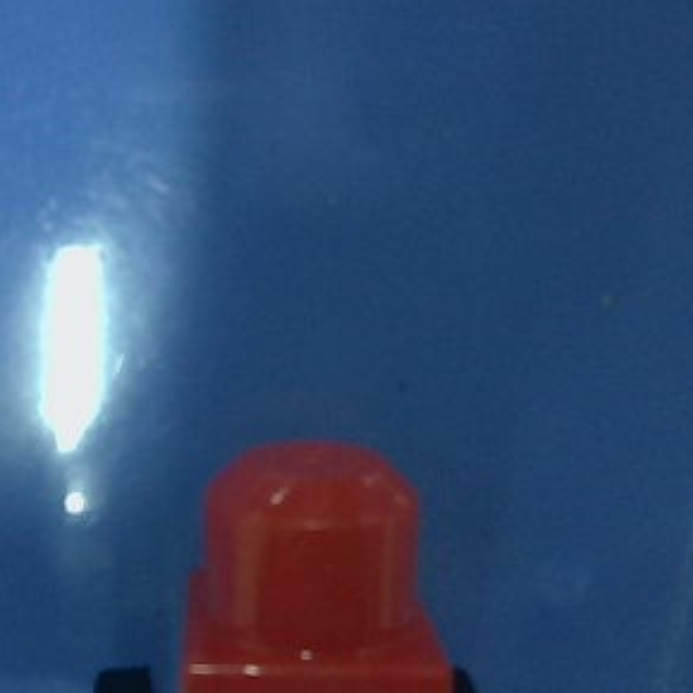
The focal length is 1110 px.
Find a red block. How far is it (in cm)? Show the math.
Location: (319, 682)
Edge pixels: (184, 673), (450, 679)
Size in the image = √((450 − 184)² + (679 − 673)²) = 266 px
True size ≈ 3.0 cm
Distance from the camera = focal length × true size / size in the image = 1110 × 3.0 / 266 = 12.5 cm
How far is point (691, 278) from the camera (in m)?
0.148
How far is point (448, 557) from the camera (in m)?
0.155
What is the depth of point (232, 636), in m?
0.133
